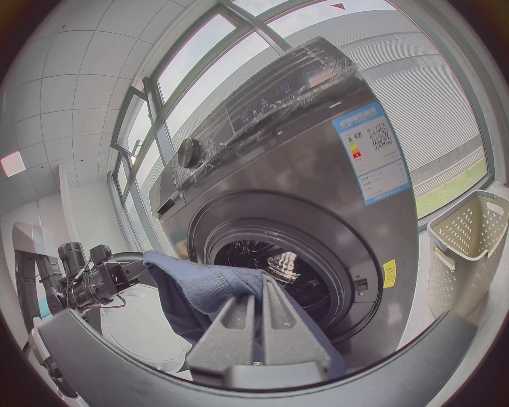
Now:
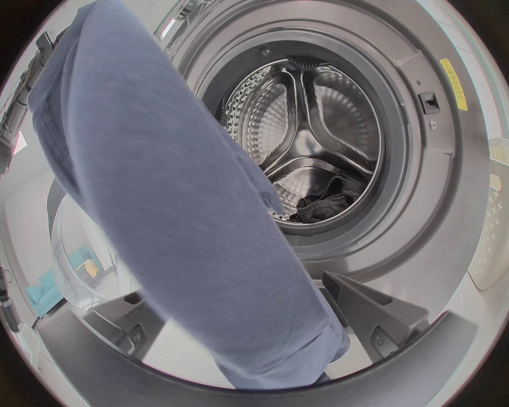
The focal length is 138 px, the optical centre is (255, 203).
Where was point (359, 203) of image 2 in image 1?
[322, 303]
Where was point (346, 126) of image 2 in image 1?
hidden
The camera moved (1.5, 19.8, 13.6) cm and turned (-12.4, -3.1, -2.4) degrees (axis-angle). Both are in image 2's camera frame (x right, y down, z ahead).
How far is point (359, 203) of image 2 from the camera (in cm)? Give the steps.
Match in image 1: (322, 303)
Lens distortion: too large to triangulate
Depth ≈ 18.2 cm
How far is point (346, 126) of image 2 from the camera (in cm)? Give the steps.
Match in image 1: hidden, so can't triangulate
Depth ≈ 31.8 cm
